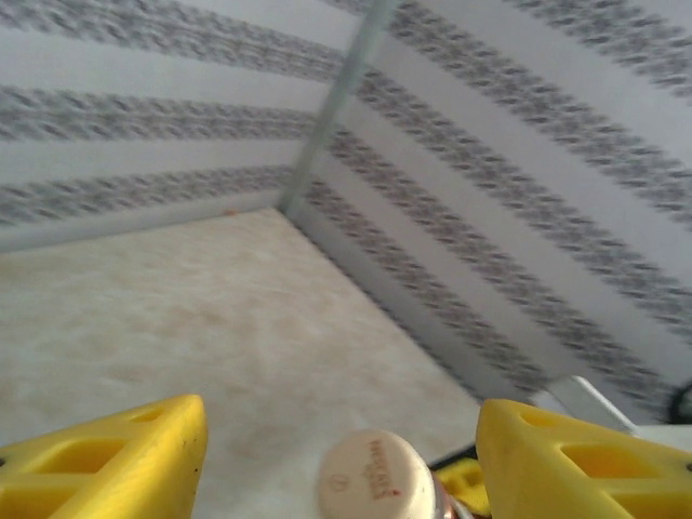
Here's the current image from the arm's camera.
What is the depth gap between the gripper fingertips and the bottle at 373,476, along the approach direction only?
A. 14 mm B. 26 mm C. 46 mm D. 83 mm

A. 14 mm

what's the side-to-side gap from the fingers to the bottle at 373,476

Right 9 mm

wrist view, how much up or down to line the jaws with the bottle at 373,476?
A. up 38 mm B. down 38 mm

B. down 38 mm

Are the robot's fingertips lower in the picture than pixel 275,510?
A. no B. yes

A. no

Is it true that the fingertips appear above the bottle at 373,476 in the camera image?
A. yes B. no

A. yes

